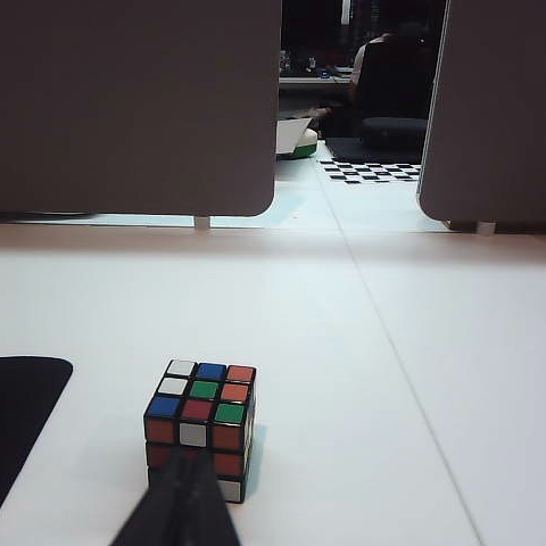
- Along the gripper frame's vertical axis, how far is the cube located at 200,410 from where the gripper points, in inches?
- 5.4in down
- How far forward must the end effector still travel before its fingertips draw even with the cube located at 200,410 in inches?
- About 5.7in
